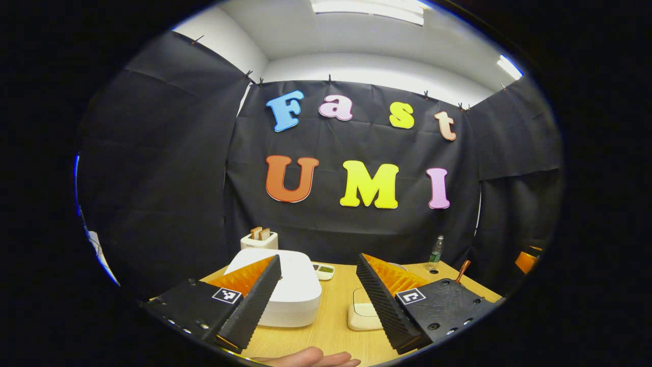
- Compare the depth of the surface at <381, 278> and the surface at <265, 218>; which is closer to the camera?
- the surface at <381, 278>
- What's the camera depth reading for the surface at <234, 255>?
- ~0.845 metres
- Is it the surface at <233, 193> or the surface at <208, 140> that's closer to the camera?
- the surface at <208, 140>
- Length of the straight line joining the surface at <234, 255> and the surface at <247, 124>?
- ~0.982 metres
